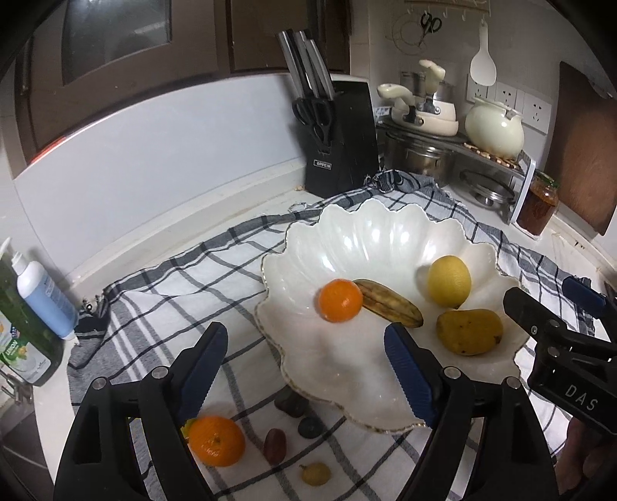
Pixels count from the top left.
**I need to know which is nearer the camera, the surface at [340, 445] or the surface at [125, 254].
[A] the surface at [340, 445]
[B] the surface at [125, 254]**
[A]

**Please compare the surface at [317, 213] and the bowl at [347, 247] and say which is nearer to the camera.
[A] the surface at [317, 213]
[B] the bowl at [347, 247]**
[B]

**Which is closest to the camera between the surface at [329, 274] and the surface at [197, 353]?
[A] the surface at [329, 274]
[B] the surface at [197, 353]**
[B]

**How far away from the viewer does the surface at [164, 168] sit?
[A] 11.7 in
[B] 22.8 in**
[A]

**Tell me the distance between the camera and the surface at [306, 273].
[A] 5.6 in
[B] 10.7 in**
[B]

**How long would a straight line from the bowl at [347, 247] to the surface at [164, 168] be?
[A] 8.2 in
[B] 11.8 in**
[B]

